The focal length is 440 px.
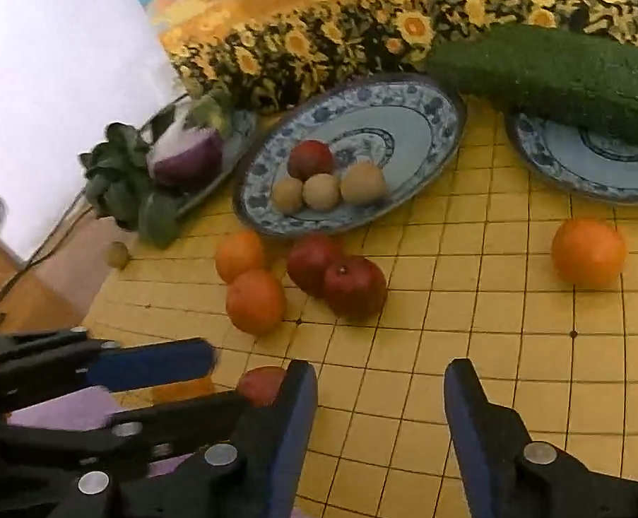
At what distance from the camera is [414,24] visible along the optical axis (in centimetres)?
29.9

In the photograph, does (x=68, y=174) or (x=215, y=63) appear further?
(x=68, y=174)

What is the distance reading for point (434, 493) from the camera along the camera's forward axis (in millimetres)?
149

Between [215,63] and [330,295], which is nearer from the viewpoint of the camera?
[330,295]

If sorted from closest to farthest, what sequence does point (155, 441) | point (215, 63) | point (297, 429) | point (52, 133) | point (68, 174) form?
point (297, 429) < point (155, 441) < point (215, 63) < point (52, 133) < point (68, 174)

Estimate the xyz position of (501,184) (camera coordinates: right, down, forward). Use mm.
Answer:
(104, -44, 232)

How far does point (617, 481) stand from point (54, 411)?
13.95 inches

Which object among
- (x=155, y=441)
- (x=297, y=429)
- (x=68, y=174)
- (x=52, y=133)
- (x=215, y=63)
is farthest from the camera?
(x=68, y=174)

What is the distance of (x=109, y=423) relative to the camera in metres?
0.122

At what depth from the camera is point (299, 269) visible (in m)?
0.227

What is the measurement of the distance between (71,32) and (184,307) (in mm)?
395

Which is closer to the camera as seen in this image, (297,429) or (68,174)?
(297,429)

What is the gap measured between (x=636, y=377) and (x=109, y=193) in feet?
1.283

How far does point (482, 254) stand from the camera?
8.22 inches

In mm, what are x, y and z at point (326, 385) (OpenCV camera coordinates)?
(3, 61, 204)

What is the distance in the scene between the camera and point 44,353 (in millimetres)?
155

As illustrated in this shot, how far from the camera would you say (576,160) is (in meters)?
0.211

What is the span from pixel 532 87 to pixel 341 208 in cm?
13.7

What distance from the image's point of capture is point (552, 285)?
0.590ft

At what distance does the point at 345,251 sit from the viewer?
10.01 inches

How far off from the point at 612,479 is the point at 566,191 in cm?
18.3

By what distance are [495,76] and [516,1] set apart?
89mm

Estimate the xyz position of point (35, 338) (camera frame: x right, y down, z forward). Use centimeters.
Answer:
(-13.6, 3.7, 17.2)
